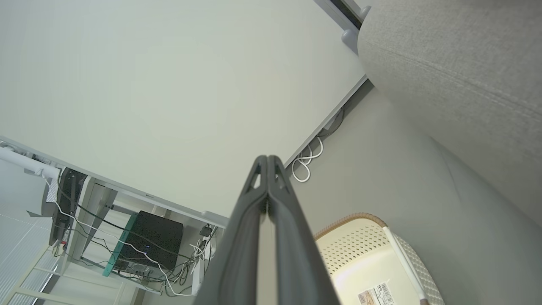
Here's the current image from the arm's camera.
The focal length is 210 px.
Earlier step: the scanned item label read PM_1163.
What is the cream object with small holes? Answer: A plastic basket
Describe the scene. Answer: A dark two-fingered gripper points into a tilted view of a room with a grey floor. A large pale panel fills much of the upper left, with grey upholstery at the upper right and a cream perforated basket at the bottom. On the left, a black box sits among tangled cables near a white frame.
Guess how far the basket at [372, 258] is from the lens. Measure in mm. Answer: Close to 486 mm.
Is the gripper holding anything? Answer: No, its fingers are empty.
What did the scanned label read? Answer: PM_1163
